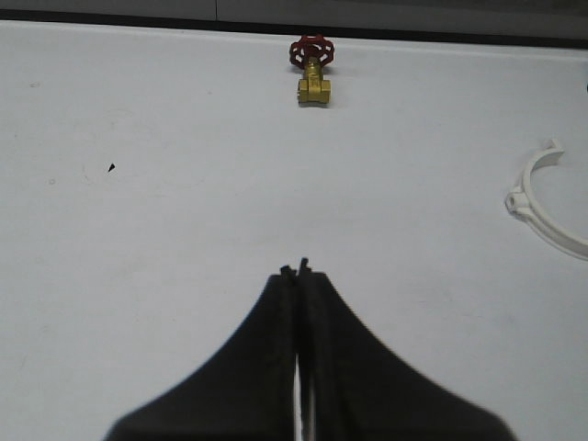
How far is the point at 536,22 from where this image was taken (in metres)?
0.579

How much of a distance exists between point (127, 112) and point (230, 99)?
10.8 centimetres

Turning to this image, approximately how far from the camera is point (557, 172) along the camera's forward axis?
467 mm

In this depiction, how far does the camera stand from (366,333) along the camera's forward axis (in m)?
0.089

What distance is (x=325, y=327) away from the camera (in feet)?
0.295

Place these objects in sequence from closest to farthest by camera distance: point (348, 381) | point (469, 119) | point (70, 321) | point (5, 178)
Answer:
1. point (348, 381)
2. point (70, 321)
3. point (5, 178)
4. point (469, 119)

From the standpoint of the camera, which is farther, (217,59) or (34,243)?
(217,59)

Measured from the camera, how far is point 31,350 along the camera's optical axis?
320mm

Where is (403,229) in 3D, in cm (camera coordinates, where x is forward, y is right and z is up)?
(41.0, 9.9, -2.7)

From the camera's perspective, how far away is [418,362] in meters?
0.337

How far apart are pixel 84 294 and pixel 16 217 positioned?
101 mm

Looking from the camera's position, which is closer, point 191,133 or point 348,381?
point 348,381

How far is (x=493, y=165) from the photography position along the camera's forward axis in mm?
466

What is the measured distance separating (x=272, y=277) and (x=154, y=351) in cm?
24.0

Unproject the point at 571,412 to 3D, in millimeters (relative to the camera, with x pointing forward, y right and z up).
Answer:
(323, 198, -152)

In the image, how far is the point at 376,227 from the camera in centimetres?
40.9

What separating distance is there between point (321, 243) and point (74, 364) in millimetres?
207

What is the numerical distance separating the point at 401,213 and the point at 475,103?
196 millimetres

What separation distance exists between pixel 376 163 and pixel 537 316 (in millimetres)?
196

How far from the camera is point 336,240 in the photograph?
39.8 centimetres

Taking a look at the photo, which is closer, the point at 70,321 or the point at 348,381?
the point at 348,381

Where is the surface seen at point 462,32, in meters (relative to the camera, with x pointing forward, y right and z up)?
(0.589, 0.218, 0.217)

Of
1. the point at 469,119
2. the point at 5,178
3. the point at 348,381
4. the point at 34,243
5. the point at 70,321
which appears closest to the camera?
the point at 348,381
